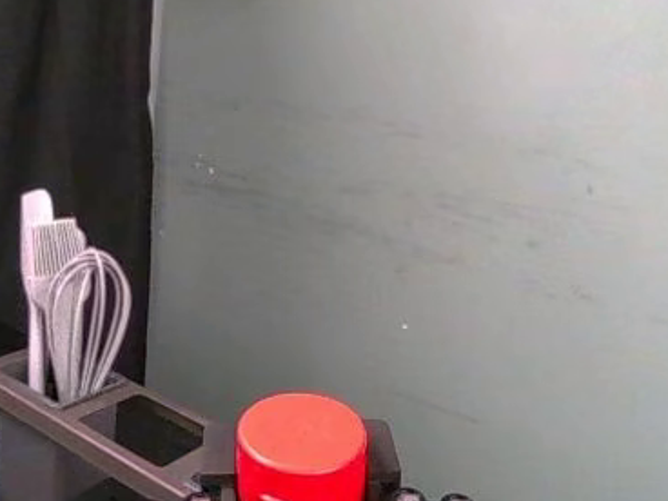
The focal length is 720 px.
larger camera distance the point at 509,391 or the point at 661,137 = the point at 509,391
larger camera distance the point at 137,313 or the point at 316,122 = the point at 137,313
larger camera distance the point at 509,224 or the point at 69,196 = the point at 69,196
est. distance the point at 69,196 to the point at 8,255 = 11.9 cm
